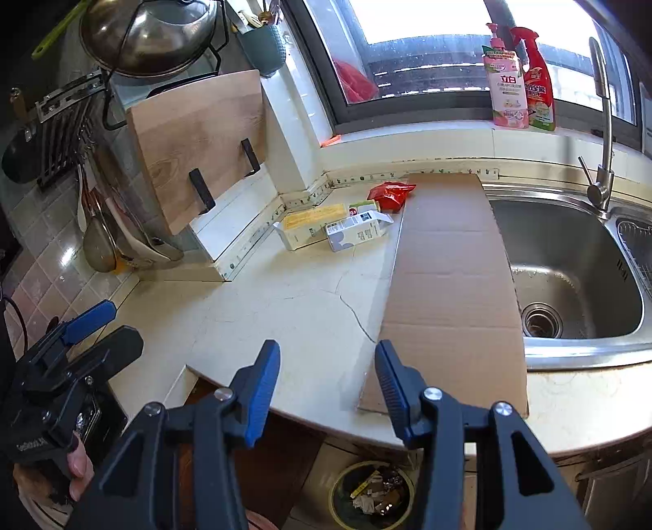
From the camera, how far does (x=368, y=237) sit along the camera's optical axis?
40.5 centimetres

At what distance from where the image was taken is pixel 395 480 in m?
0.602

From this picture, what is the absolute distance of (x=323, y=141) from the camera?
599 millimetres

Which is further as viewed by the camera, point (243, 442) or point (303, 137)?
point (303, 137)

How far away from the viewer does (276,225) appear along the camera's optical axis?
1.448 feet

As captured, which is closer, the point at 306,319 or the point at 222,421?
the point at 222,421

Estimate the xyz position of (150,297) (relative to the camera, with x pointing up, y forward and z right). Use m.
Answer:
(-0.046, 0.561, -0.484)

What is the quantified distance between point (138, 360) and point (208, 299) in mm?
210

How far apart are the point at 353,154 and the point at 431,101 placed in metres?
0.278

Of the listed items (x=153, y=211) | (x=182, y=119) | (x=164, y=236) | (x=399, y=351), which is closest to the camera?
(x=399, y=351)

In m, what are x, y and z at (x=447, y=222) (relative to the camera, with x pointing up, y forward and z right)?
(0.094, 0.362, 0.195)

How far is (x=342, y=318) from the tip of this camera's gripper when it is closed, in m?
0.181

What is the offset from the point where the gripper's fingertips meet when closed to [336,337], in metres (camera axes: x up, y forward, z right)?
(-0.030, 0.161, 0.011)

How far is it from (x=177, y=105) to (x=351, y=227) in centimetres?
34.1

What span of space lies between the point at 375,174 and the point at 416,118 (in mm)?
206

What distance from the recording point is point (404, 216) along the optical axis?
1.347 feet

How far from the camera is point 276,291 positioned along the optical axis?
1.290ft

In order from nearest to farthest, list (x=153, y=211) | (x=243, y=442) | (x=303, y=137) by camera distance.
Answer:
(x=243, y=442) < (x=153, y=211) < (x=303, y=137)

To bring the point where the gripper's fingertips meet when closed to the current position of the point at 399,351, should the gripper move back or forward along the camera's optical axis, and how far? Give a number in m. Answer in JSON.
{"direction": "forward", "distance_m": 0.113}

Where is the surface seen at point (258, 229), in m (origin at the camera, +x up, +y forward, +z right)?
(0.117, 0.543, -0.155)

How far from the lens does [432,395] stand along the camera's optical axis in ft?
0.251

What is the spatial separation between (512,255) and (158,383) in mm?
767

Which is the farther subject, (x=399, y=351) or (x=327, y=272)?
(x=327, y=272)

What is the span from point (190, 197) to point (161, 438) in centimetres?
39.7

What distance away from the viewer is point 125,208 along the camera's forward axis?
1.308 feet

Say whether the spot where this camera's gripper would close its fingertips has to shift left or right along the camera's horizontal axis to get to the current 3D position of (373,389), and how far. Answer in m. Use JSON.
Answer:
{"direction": "right", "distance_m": 0.043}

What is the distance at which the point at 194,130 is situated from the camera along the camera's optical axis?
0.986 feet
